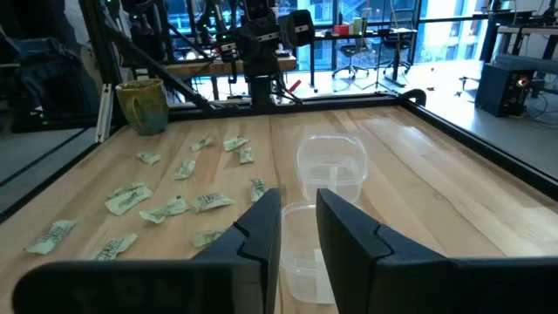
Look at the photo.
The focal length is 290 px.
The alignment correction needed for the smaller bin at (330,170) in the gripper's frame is 7 centimetres right and 13 centimetres down.
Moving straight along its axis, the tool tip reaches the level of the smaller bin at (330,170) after 32 centimetres.
